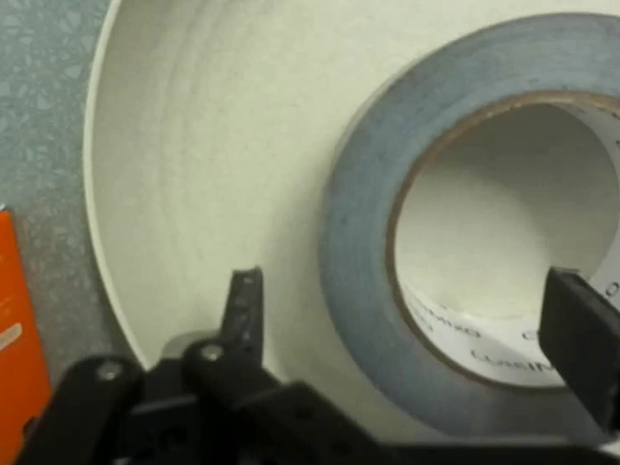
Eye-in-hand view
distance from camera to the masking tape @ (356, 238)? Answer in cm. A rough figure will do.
The masking tape @ (356, 238) sits about 16 centimetres away.

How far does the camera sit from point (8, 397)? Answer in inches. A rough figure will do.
9 inches or so.

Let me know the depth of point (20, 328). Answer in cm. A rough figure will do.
I'd estimate 23 centimetres.

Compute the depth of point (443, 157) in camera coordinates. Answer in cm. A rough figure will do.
It's roughly 21 centimetres from the lens.

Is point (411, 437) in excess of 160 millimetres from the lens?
yes

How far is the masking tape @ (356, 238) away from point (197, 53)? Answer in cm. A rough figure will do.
They're about 8 centimetres apart.

